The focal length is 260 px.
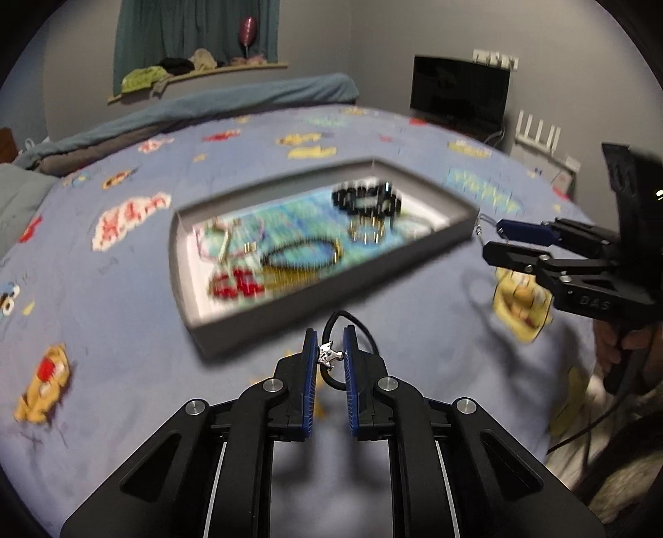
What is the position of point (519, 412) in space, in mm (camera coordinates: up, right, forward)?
(-107, 144, 134)

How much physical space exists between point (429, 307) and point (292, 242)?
0.14 metres

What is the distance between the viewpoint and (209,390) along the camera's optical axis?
140 mm

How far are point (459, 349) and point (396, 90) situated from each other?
2240 mm

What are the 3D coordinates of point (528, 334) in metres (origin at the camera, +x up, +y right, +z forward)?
(-0.057, 0.185, 0.183)

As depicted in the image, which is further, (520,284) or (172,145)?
(172,145)

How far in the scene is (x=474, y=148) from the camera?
0.62 m

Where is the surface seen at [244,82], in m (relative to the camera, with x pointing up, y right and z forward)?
(1.691, -0.765, 1.694)

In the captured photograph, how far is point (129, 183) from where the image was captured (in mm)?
414

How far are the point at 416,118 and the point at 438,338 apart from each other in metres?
1.93

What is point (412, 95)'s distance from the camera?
143.8 cm

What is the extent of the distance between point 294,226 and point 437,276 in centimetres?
15.7

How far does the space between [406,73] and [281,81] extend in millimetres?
1187

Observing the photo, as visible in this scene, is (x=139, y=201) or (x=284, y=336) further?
(x=139, y=201)

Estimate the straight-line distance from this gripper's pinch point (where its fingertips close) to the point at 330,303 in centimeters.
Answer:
5.7

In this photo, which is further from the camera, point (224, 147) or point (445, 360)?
point (224, 147)

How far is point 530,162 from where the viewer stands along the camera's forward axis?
916 mm

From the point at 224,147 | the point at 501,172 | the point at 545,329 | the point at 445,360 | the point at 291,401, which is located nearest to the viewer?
the point at 291,401

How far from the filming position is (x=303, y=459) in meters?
0.12

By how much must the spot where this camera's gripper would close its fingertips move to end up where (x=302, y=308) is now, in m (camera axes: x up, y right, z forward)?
(0.011, -0.019, 0.042)

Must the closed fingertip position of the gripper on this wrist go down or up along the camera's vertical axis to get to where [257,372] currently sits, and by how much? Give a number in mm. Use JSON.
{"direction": "down", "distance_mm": 30}

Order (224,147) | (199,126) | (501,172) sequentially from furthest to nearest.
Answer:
(199,126) > (224,147) > (501,172)

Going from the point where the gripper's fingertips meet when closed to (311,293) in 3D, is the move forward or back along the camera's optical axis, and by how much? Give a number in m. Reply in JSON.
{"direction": "forward", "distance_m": 0.037}

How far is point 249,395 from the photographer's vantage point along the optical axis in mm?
73

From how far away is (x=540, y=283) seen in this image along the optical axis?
0.12m

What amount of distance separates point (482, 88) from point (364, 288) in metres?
1.59

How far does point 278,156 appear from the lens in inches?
18.31
